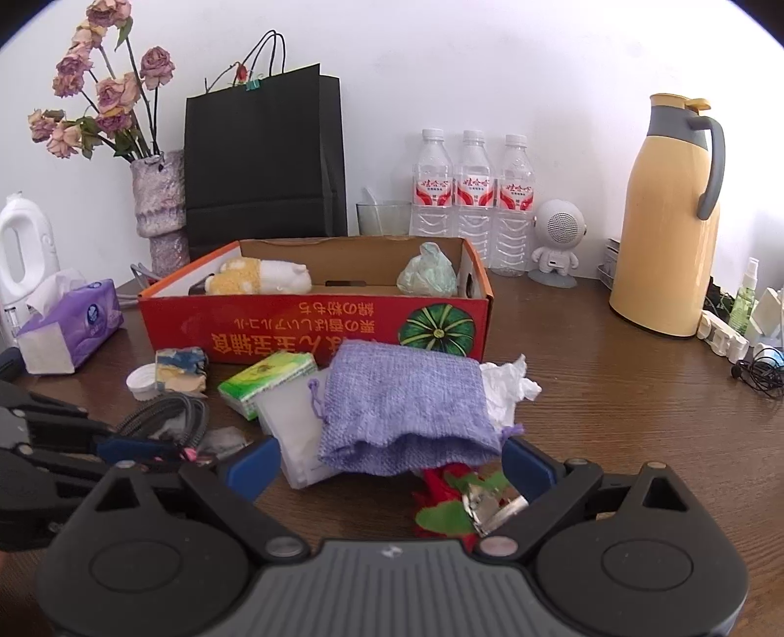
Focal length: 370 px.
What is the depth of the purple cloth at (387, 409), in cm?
18.9
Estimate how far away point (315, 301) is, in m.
0.272
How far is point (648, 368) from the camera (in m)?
0.303
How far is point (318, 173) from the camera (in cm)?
44.8
